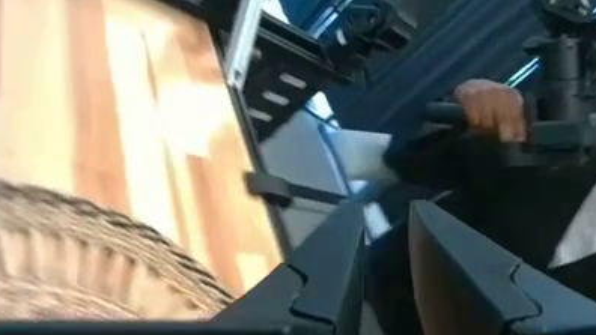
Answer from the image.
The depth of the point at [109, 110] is 42.1 cm.
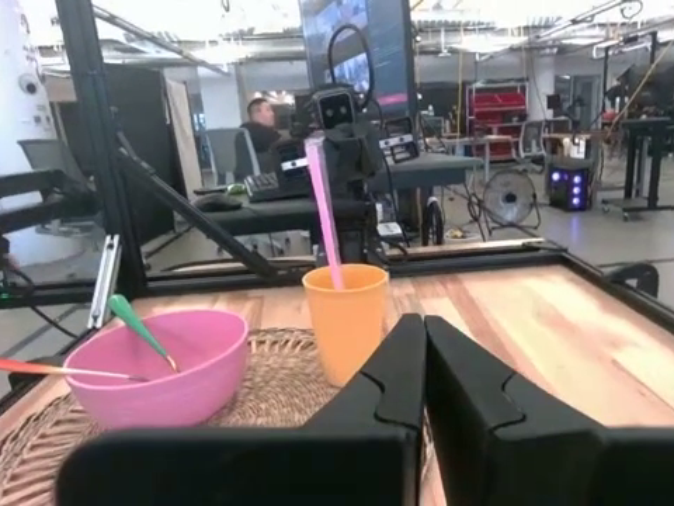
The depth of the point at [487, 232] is 443.0 cm.
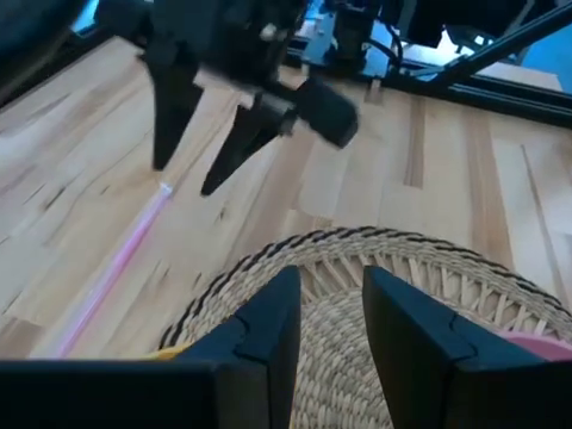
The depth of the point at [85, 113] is 47.4 cm.
